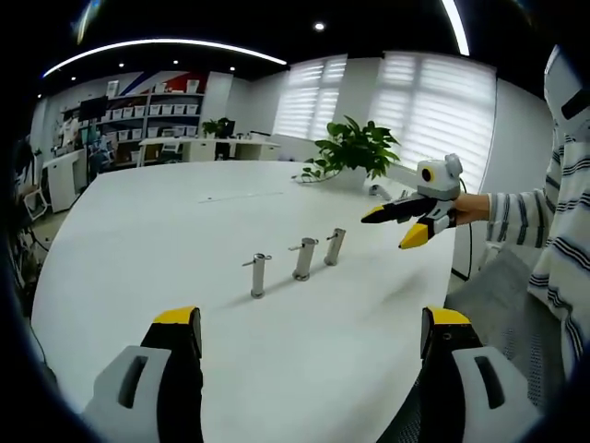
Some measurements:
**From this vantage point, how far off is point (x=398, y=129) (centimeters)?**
Approx. 218.6 cm.

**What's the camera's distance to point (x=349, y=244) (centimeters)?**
Approx. 43.2 cm.

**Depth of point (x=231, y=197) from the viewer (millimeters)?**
Approx. 535 mm.

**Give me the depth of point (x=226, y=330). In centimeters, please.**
Approx. 18.2 cm.

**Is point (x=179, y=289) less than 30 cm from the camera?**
Yes.

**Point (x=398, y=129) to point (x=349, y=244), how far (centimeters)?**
Approx. 245.7 cm.

